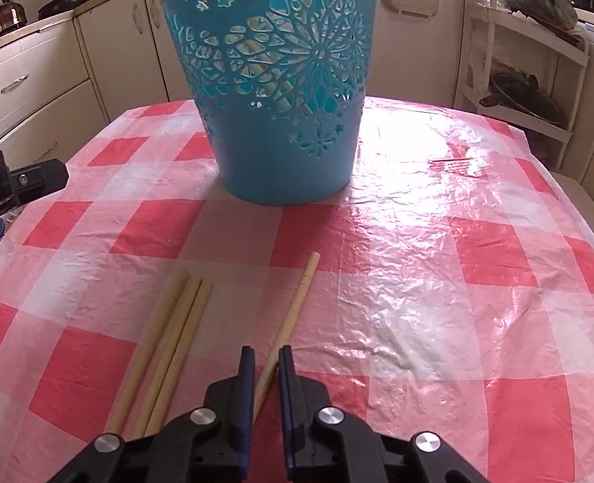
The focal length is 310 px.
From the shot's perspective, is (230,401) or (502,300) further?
(502,300)

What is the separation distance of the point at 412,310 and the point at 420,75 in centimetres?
103.7

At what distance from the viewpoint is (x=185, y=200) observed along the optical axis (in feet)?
0.697

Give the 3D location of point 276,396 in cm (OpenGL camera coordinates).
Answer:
(-0.7, -6.2, -11.4)

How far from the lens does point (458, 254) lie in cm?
16.7

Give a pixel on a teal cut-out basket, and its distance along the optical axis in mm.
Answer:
[273, 75], 137 mm

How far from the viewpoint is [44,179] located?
11.5cm

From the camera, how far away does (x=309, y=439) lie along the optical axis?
0.068m

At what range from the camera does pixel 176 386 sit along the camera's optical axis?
0.116 m

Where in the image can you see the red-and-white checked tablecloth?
[444, 272]

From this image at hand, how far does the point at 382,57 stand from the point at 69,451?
1.143m

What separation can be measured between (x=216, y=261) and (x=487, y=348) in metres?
0.151

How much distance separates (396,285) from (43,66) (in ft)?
4.612

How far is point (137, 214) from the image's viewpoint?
0.671ft

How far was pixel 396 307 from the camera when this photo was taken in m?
0.144

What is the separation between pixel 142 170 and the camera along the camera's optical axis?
249mm

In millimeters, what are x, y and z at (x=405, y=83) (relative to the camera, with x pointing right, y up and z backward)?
(381, 554, -931)

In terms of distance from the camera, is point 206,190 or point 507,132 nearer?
point 206,190

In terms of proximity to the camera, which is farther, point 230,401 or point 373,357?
point 373,357

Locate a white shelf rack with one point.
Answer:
(525, 80)
